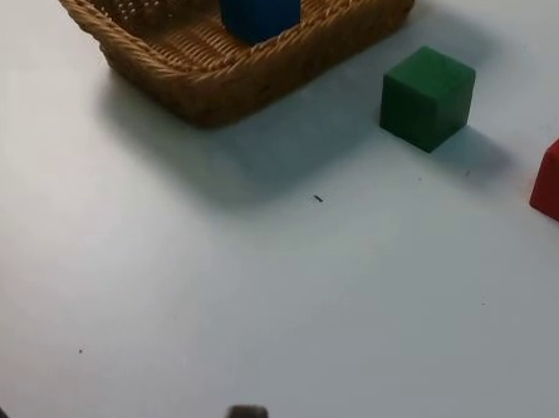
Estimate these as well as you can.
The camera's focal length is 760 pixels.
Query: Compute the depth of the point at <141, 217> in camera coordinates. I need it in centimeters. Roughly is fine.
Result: 54 centimeters
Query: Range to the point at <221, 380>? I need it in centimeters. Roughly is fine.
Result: 44 centimeters
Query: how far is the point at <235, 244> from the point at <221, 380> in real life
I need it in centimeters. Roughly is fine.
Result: 11 centimeters
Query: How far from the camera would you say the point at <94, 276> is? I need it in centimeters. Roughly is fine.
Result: 50 centimeters
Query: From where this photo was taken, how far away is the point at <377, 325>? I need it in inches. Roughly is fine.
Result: 19 inches
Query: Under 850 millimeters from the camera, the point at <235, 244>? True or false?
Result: True
